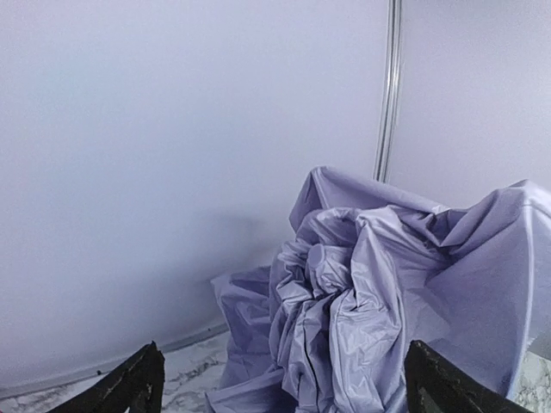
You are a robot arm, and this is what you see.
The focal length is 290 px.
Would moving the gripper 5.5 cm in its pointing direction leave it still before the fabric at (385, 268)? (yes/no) yes
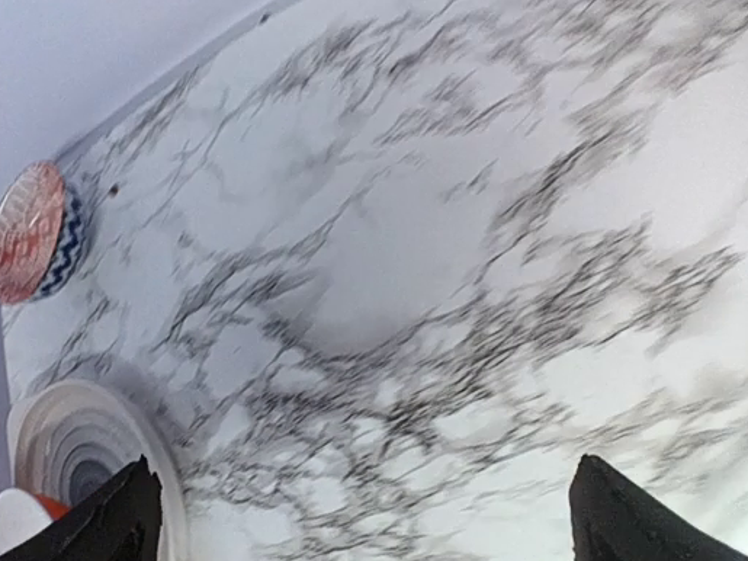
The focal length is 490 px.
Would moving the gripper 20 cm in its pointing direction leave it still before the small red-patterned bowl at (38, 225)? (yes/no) yes
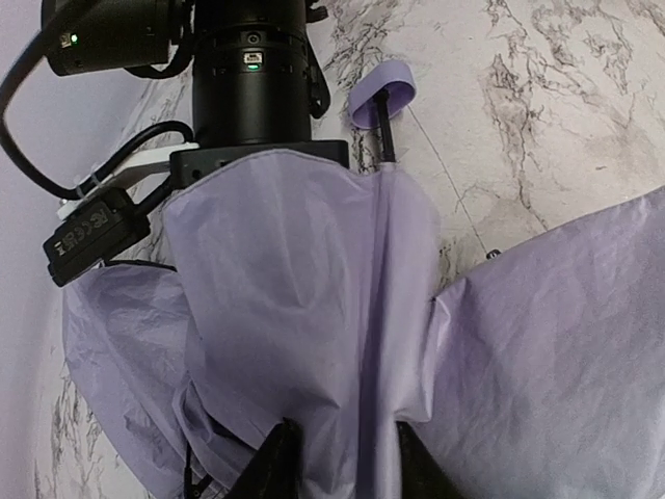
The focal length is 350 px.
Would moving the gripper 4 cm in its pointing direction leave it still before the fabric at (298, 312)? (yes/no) no
